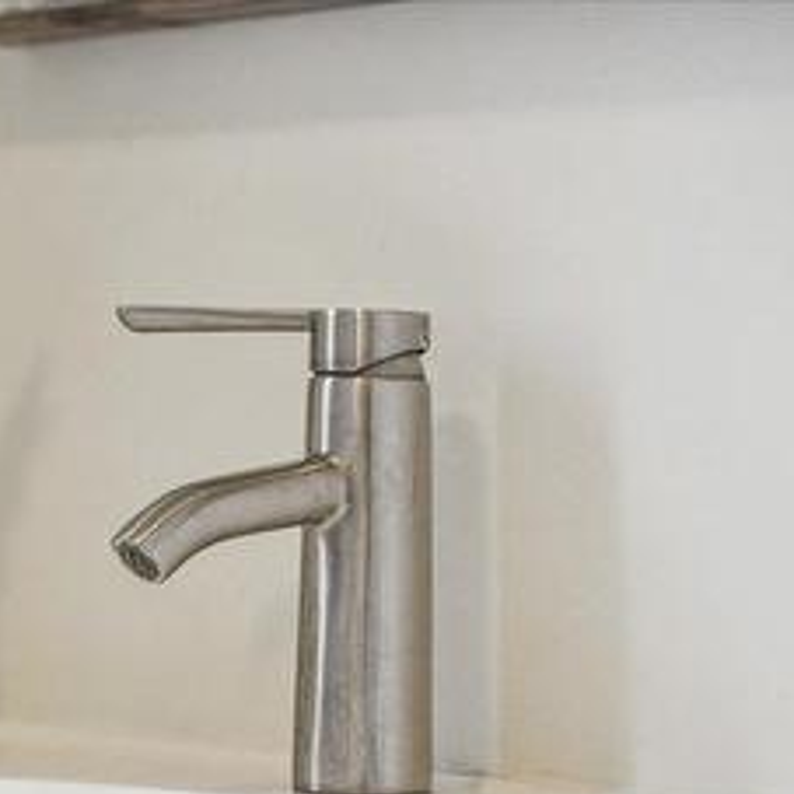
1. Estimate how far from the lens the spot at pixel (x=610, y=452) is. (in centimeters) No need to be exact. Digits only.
177
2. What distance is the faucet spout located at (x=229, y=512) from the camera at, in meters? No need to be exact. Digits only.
1.73
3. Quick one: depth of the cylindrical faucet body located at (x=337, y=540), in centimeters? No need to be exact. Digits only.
177
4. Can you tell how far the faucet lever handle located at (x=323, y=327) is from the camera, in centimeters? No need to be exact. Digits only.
178
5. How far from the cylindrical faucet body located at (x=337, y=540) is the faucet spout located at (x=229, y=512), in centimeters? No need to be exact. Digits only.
6
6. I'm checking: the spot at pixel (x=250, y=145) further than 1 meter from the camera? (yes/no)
yes
